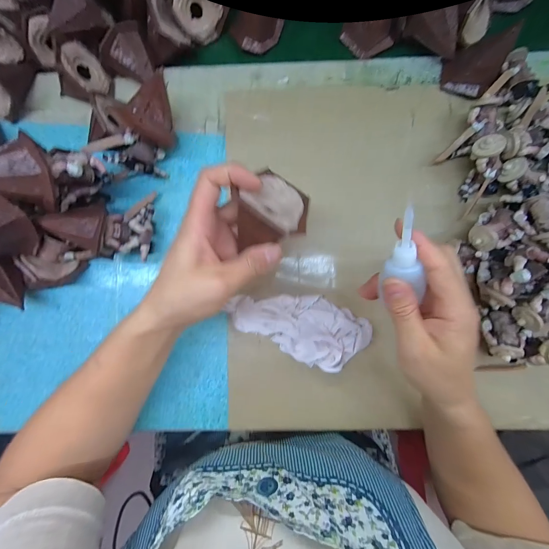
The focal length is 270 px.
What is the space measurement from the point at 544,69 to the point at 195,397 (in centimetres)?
58.3

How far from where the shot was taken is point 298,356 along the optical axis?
306mm

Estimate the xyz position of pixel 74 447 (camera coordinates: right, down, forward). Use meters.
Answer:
(-0.171, 0.148, 0.233)

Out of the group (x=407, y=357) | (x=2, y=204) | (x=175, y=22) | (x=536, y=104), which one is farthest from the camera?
(x=175, y=22)

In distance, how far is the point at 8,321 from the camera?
330 millimetres

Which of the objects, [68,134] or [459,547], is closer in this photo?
[459,547]

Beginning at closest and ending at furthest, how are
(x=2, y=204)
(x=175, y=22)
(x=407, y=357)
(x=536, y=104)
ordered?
(x=407, y=357) → (x=2, y=204) → (x=536, y=104) → (x=175, y=22)

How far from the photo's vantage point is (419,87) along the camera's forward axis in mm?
336

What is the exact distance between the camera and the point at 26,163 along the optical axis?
0.23 meters

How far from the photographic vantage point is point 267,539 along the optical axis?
0.19 meters

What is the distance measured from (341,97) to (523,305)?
305 mm

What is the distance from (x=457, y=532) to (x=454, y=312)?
23.8 cm

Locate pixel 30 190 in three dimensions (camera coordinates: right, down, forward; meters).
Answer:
(-0.213, -0.073, 0.239)

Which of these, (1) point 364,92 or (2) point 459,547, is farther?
(1) point 364,92

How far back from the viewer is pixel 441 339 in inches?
7.65

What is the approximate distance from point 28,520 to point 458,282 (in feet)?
1.10

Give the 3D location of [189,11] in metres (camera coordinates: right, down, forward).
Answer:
(-0.101, -0.314, 0.327)

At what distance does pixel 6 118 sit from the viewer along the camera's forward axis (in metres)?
0.34

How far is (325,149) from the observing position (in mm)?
331

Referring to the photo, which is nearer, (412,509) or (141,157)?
(412,509)

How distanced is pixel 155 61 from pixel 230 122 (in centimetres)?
11.6

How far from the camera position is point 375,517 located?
0.20 meters

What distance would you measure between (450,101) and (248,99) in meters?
0.24
